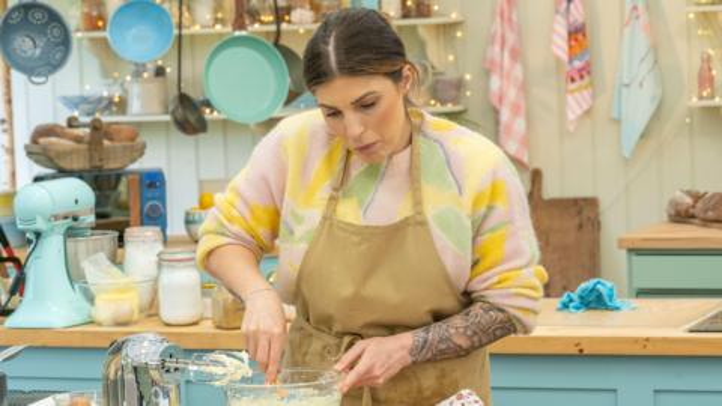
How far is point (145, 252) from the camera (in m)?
3.596
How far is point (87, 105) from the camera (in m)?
6.160
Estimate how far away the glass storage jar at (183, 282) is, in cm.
339.6
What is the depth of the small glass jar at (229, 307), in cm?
335.9
